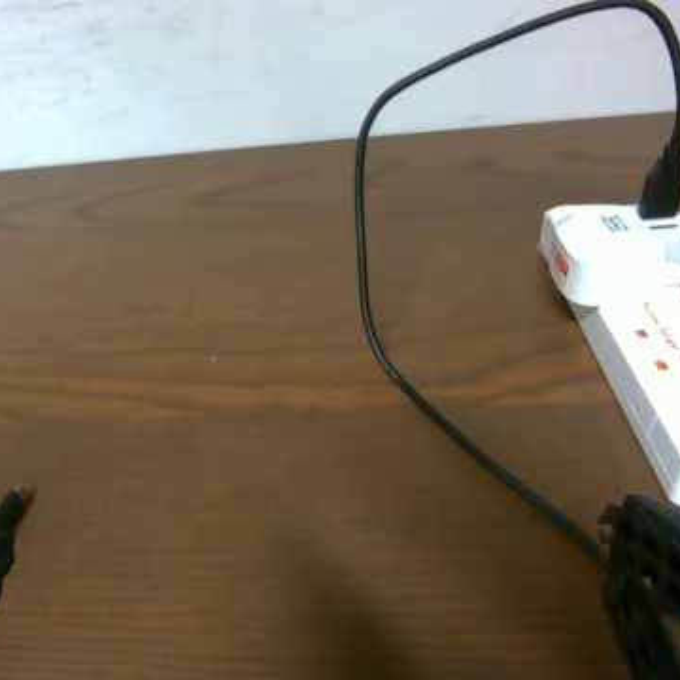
fingers -> the black plug: lateral, vertical, depth? (in cm) Answer: You'd move 18 cm to the right, 2 cm up and 22 cm forward.
